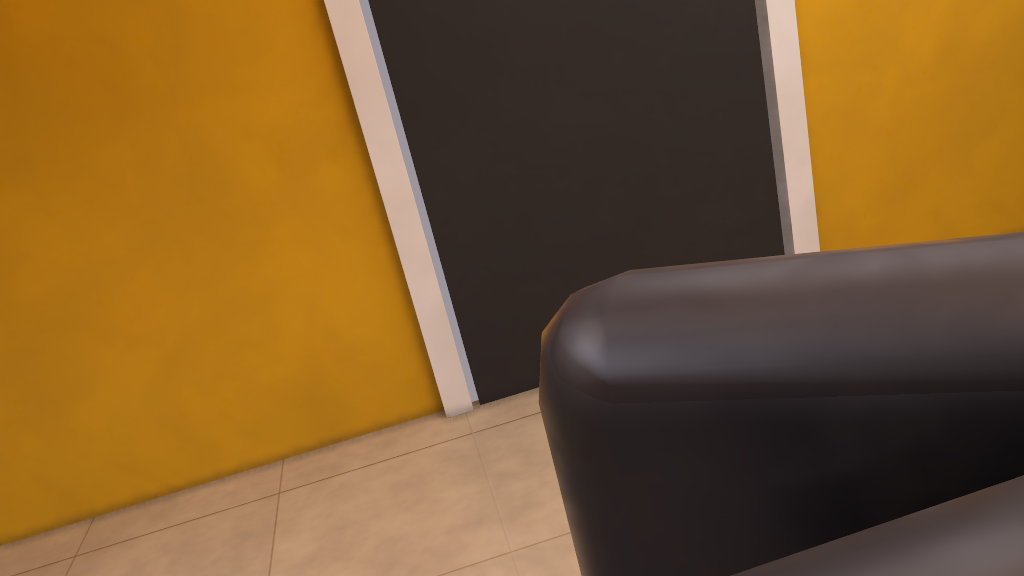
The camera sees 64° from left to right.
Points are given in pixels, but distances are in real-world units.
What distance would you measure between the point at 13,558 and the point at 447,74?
6.303 ft

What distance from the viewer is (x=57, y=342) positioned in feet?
7.797

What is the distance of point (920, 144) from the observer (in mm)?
2734

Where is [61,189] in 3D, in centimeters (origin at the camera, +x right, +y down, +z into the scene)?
(-123.5, -27.0, 225.2)

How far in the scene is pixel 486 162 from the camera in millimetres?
2422

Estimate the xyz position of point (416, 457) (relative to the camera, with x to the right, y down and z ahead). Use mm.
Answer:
(-285, 506, 2452)

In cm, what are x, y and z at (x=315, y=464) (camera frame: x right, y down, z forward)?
(-61.0, 54.8, 255.2)

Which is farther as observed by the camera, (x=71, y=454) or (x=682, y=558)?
(x=71, y=454)

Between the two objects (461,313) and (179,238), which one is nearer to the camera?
(179,238)

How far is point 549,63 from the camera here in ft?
7.774

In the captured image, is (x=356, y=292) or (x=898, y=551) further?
(x=356, y=292)

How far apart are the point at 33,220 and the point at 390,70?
1066 mm

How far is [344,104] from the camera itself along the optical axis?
2.331 meters

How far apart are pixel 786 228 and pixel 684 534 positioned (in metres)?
2.680

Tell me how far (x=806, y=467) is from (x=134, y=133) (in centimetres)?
239.3

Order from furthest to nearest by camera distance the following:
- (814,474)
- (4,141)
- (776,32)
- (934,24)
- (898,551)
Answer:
(934,24)
(776,32)
(4,141)
(814,474)
(898,551)

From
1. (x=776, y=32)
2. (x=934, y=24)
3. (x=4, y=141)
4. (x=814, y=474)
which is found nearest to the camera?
(x=814, y=474)

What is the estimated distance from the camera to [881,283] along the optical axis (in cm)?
16.1

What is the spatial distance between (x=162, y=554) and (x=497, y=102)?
1581 mm

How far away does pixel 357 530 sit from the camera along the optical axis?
217.6 cm

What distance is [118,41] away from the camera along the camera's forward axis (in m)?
2.168

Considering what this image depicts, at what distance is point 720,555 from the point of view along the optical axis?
0.181 metres

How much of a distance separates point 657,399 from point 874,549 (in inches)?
3.01
